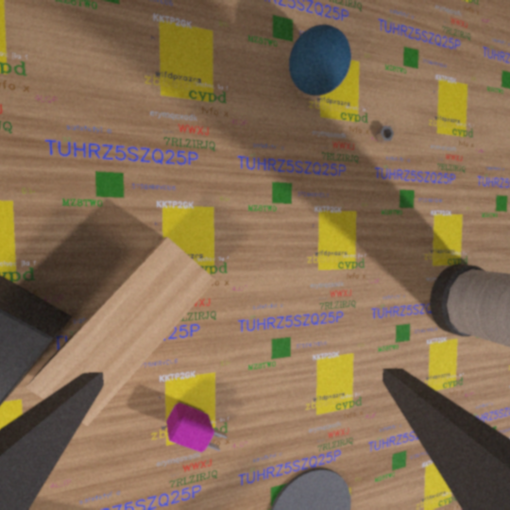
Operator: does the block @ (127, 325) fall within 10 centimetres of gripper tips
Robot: no
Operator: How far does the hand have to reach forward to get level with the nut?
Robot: Along the gripper's pointing direction, the nut lies ahead of the fingertips by 25 centimetres.
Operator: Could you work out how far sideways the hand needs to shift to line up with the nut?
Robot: The sideways correction needed to align the end effector with the nut is 16 centimetres right.
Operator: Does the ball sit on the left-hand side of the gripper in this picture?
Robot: no
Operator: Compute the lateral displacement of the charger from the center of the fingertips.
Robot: The lateral offset of the charger from the gripper fingertips is 4 centimetres left.
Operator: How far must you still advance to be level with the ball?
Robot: Moving straight along its axis, the tool tip reaches the level of the ball after 18 centimetres.
